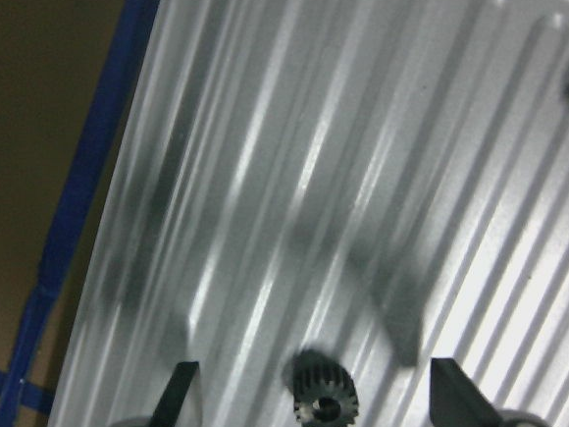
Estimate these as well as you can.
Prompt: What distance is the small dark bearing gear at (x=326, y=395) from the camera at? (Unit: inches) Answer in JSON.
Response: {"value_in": 5.9}

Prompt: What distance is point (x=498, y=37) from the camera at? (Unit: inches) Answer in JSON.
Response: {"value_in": 5.4}

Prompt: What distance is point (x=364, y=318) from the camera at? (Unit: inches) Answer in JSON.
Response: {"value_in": 6.1}

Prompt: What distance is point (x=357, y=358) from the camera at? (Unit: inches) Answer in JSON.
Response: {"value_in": 6.2}

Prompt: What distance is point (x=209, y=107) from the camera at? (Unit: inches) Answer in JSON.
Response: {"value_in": 5.5}

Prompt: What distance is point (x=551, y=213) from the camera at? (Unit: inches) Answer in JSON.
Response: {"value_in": 5.8}

